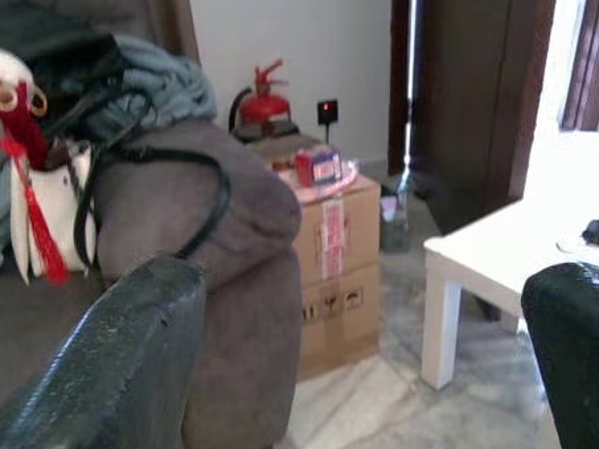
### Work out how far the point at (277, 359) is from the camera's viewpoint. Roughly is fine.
862 mm

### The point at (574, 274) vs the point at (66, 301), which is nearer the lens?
The point at (574, 274)

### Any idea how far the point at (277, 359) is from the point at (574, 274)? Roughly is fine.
804 mm

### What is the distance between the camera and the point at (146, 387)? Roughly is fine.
69 mm

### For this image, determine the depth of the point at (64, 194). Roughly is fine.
771 mm

